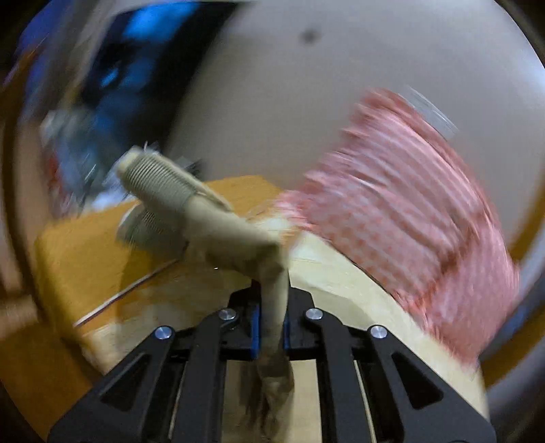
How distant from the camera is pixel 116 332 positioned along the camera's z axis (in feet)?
0.386

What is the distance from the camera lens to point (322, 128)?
55.9 cm

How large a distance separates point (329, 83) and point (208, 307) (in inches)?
25.29

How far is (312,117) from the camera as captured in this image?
1.840ft

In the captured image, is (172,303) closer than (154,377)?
No

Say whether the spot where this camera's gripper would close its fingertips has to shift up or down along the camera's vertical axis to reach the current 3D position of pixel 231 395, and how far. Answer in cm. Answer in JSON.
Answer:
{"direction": "down", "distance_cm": 10.6}

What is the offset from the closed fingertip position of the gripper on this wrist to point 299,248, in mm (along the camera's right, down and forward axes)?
(52, 14, 274)

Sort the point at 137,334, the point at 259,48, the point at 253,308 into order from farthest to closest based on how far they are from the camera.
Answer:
the point at 259,48 → the point at 137,334 → the point at 253,308

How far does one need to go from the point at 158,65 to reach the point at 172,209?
0.770 metres

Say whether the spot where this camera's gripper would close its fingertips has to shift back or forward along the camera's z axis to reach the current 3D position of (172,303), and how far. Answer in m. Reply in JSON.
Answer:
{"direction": "forward", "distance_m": 0.040}

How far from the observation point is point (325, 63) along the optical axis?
1.619 ft

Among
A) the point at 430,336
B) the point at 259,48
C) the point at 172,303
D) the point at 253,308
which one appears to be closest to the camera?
the point at 253,308

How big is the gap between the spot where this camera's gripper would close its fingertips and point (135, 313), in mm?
129

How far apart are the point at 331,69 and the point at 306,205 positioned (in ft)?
1.426

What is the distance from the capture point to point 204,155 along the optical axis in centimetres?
71.5

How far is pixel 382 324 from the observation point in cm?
33.3

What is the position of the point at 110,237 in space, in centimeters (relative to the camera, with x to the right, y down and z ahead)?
(-18.3, 1.6, 18.5)

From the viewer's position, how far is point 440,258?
1.406 ft

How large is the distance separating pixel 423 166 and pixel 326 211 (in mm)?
289

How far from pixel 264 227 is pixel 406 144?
412mm

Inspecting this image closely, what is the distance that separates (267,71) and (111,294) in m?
0.715

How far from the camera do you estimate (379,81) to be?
1.491 ft

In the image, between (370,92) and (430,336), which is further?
(370,92)

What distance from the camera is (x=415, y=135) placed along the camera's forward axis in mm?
427

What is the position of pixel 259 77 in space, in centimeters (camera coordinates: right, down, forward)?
(-4.5, -48.4, 57.5)

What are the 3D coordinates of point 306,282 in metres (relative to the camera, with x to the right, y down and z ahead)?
(0.055, 0.096, 0.325)

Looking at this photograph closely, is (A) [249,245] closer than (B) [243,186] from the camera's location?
Yes
